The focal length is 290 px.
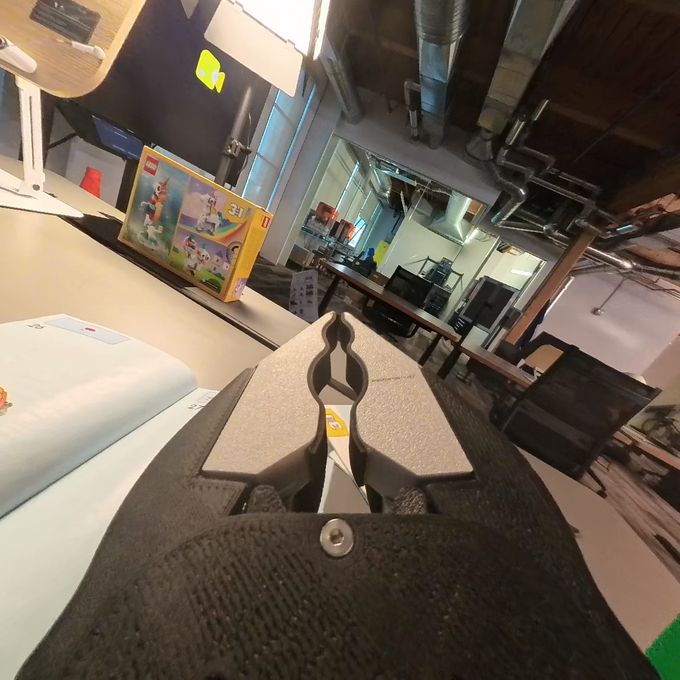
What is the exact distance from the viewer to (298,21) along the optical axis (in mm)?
473

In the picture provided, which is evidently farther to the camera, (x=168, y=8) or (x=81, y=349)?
(x=168, y=8)

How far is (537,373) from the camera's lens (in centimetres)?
221.5

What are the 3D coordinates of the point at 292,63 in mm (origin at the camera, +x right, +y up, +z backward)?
(-93, 538, -555)

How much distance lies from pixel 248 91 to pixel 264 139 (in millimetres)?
4497

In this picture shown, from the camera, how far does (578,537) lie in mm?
303

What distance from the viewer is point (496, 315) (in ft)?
5.861

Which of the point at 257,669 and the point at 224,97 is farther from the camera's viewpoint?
the point at 224,97

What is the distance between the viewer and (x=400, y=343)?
14.149ft

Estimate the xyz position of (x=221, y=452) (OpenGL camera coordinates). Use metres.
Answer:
(-0.029, -0.027, -0.069)

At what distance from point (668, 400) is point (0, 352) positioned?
7472mm

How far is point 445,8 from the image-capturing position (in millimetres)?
2146

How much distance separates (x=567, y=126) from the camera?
129.86 inches

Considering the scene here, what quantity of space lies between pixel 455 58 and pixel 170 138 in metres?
2.746

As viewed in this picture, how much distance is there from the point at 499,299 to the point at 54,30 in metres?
1.975

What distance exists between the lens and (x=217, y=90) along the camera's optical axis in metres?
1.626

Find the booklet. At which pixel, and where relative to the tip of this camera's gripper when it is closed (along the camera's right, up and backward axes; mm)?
(73, 397), offset (-143, -44, 0)

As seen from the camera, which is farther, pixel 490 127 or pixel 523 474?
pixel 490 127
